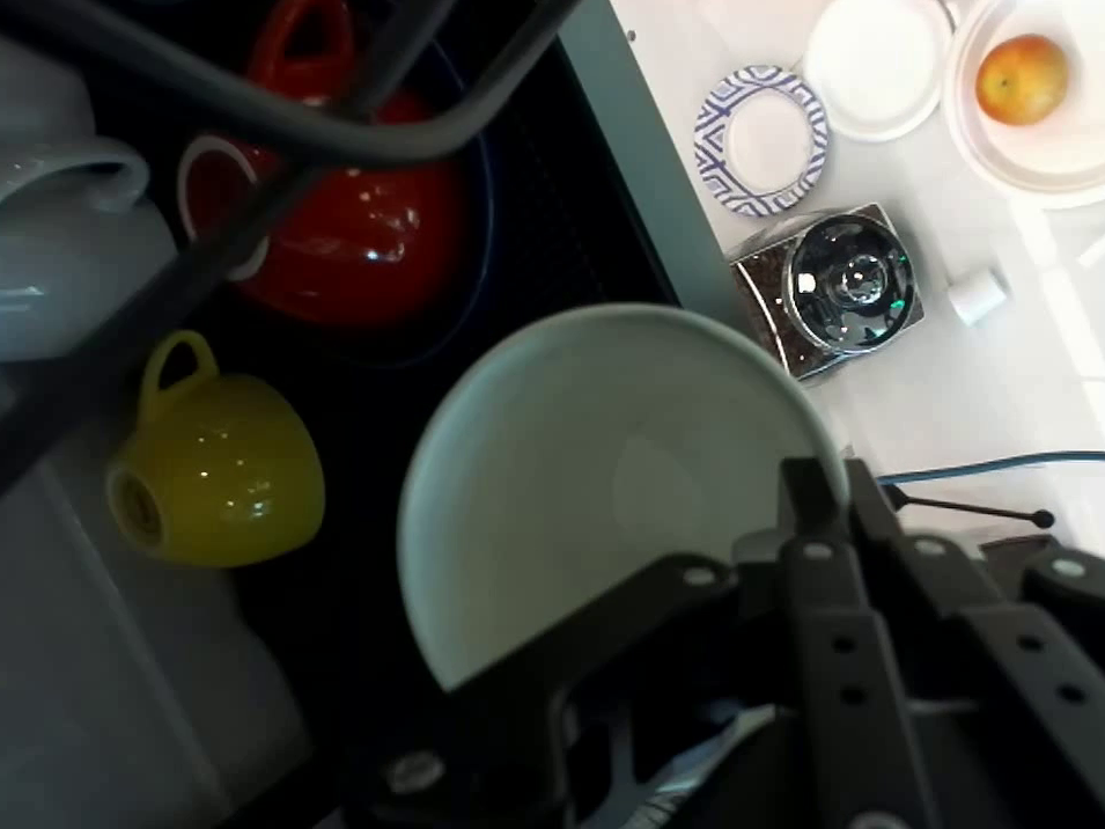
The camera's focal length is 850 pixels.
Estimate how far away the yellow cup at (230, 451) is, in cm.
38.4
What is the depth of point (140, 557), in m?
0.442
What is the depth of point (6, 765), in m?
0.378
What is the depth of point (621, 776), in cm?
10.6
